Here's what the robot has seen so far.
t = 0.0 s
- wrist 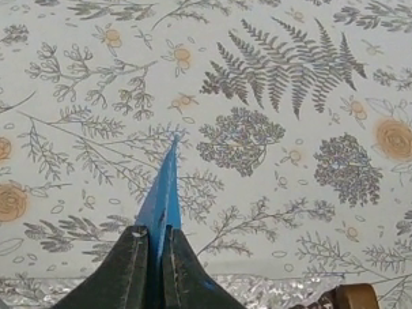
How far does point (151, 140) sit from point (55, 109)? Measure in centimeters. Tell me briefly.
It's about 7.4 centimetres.

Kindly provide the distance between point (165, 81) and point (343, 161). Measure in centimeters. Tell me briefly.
approx 15.5 centimetres

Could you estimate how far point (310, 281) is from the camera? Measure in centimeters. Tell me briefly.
It's roughly 38.2 centimetres from the lens.

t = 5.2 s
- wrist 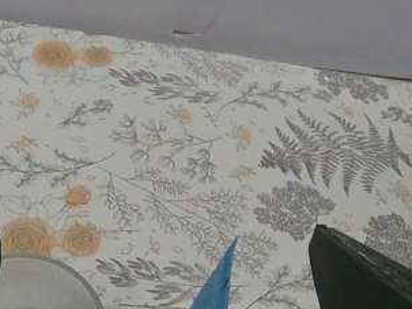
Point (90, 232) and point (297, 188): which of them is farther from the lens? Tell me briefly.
I'd go with point (297, 188).

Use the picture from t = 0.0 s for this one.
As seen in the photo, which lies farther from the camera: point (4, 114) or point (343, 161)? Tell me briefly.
Point (343, 161) is the more distant one.

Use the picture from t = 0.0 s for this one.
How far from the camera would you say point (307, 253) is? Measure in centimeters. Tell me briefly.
It's roughly 39.1 centimetres from the lens.

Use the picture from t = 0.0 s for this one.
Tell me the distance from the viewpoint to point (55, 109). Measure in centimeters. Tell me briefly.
About 38.4 centimetres from the camera.

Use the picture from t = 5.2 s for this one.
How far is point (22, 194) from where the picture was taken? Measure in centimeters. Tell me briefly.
About 40.4 centimetres.

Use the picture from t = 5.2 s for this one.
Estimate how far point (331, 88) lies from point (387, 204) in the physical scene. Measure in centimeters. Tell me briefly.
roughly 14.4 centimetres

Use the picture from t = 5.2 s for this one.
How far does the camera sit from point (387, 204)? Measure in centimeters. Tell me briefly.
Somewhere near 48.6 centimetres.

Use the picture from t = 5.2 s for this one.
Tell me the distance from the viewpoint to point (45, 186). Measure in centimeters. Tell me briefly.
Maybe 41.2 centimetres.

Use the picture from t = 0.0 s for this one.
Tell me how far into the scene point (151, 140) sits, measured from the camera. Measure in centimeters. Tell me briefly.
39.5 centimetres from the camera.

